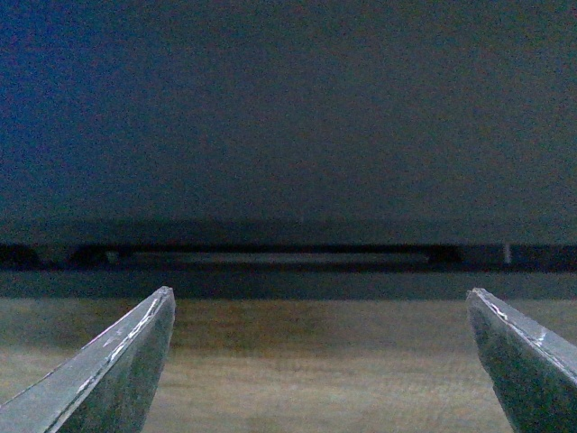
> does pixel (146, 406) sit further than 0.04 metres away from the lens
(1) No
(2) Yes
2
> what is distance of pixel (138, 418) to the camera
(1) 0.161 metres
(2) 0.084 metres
2
> Tell me the distance between the camera and pixel (139, 307).
(1) 0.423 metres
(2) 0.195 metres
(3) 0.918 metres
(4) 0.090 metres
4
> What's the as-the-crow-flies distance from pixel (562, 418) to pixel (138, 383)?
(1) 0.053 metres
(2) 0.091 metres
2
> What distance is pixel (562, 418) from the camera at?
(1) 0.071 metres
(2) 0.263 metres
(3) 0.137 metres
1
> Compute the depth of pixel (518, 387) in camera coordinates.
(1) 0.041 metres
(2) 0.082 metres
2
> Depth to pixel (154, 338), please.
(1) 0.055 metres
(2) 0.089 metres
2
